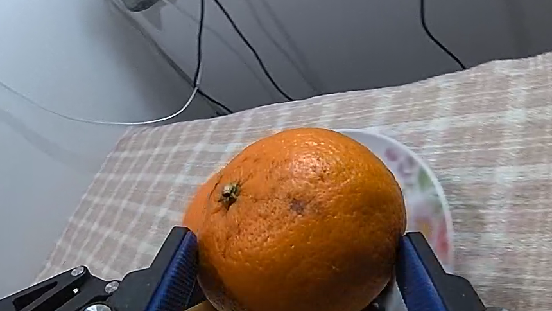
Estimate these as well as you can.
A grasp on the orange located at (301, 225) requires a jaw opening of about 7 centimetres.
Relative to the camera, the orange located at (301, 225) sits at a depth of 10 centimetres.
